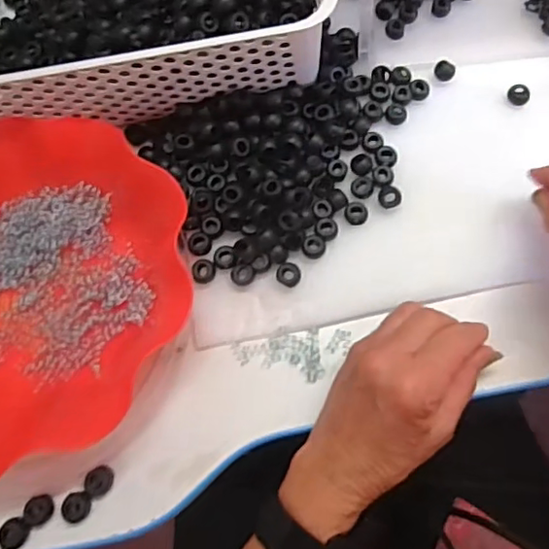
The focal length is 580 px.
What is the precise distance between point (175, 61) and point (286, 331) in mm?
207

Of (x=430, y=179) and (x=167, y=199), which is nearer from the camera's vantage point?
(x=167, y=199)

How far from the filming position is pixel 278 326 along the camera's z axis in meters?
0.438

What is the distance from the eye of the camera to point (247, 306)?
44.4 centimetres

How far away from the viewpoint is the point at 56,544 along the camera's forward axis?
1.411 ft

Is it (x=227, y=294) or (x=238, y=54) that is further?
(x=227, y=294)

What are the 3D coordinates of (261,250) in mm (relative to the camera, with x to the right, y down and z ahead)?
(-8, -21, 426)

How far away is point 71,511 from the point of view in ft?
1.372

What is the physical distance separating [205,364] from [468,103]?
0.291m

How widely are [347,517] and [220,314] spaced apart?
0.514 ft

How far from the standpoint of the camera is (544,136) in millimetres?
444

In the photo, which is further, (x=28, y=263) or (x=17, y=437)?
(x=28, y=263)

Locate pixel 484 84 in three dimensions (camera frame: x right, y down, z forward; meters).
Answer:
(0.177, -0.160, 0.457)

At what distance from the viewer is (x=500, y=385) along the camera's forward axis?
0.418 m

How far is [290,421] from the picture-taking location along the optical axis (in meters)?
0.422

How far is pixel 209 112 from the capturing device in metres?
0.444

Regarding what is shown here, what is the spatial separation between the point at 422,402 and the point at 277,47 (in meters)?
0.247

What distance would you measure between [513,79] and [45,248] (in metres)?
0.396

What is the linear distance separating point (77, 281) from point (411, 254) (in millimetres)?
248

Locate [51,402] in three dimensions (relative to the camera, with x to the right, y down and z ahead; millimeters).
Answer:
(-148, 81, 433)

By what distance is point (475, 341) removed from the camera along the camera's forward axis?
0.381m
